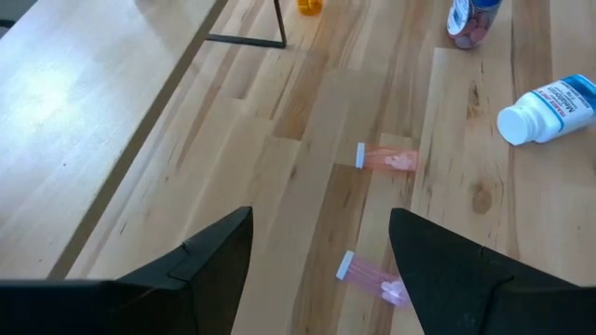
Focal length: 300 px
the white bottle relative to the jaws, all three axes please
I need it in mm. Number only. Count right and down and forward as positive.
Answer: (235, -10, 195)
